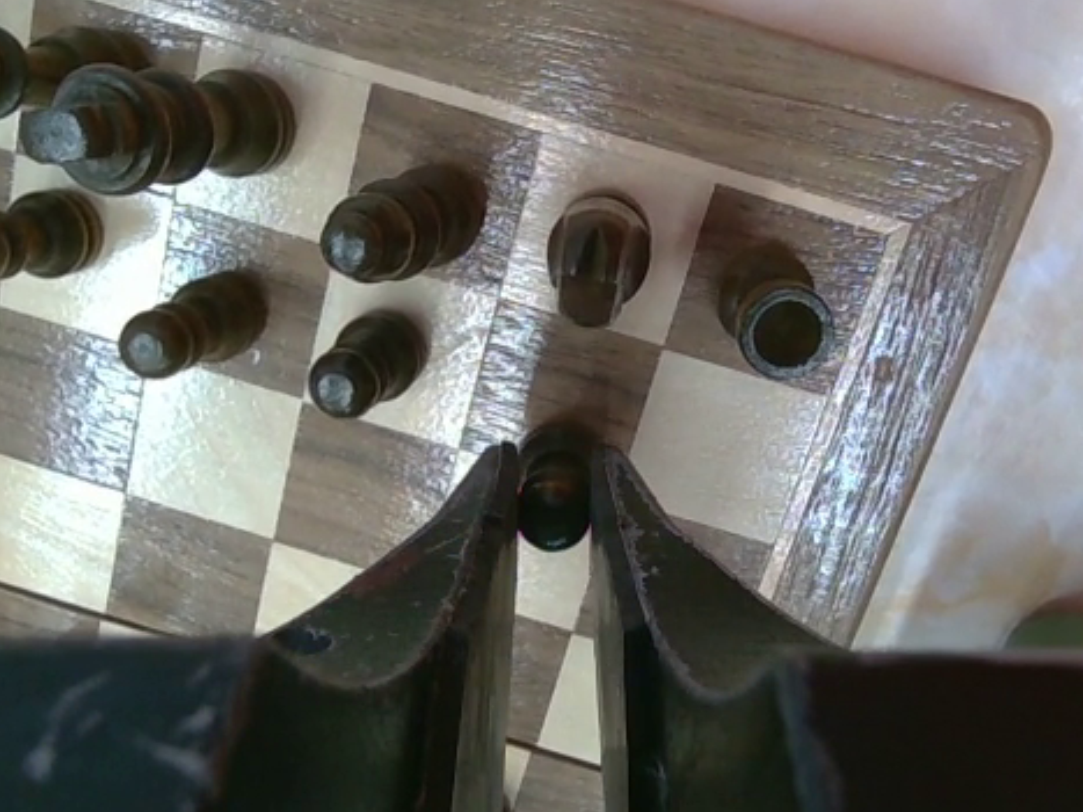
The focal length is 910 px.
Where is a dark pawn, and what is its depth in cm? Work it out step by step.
Position in the image: (418, 219)
Endpoints: (389, 179), (419, 269)
Size in the image = √((419 − 389)² + (269 − 179)²) = 95 px
Physical size ≈ 1.4 cm
Depth = focal length × physical size / size in the image = 910 × 1.4 / 95 = 13.4 cm
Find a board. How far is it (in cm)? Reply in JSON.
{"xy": [195, 502], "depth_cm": 17.7}
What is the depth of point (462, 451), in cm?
17.0
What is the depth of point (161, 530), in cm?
17.9
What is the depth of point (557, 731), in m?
0.182
